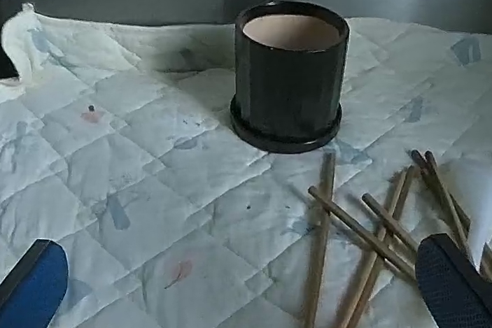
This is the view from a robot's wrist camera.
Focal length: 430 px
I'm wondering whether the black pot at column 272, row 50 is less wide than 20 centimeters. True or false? true
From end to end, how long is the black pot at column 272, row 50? 15.1 centimeters.
